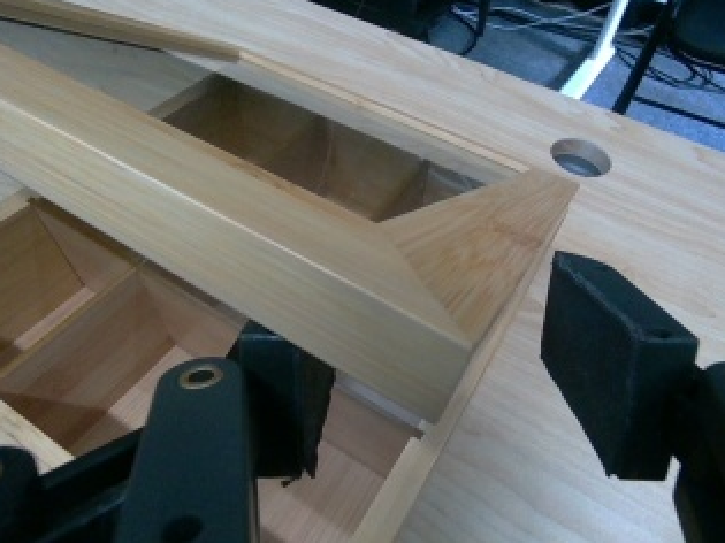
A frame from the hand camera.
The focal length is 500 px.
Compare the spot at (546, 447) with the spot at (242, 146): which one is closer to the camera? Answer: spot at (546, 447)
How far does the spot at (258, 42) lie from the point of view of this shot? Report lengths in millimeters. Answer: 490
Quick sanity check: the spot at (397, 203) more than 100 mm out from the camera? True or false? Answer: true
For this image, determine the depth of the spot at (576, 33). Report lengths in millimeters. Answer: 1844
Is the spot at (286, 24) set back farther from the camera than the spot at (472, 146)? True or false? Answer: true
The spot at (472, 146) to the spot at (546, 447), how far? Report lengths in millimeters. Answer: 165
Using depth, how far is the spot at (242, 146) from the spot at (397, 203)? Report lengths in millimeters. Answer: 130
